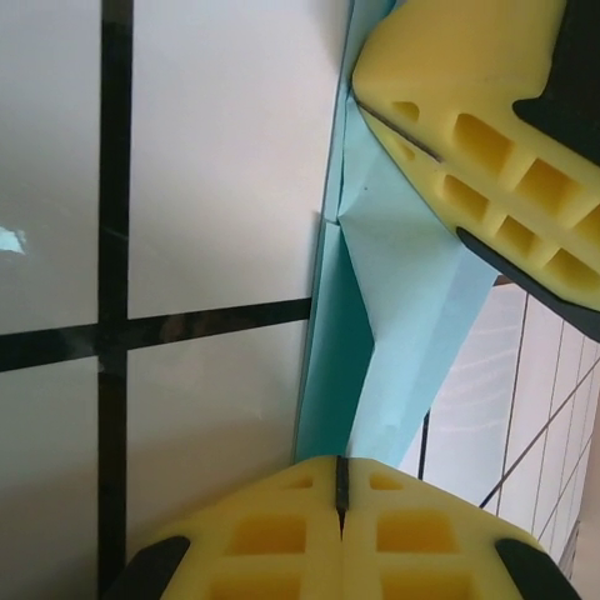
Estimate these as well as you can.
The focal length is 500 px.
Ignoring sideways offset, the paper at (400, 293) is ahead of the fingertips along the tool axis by 2.8 cm.
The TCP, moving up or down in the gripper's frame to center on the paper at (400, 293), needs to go 2.6 cm up.
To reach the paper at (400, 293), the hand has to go right.
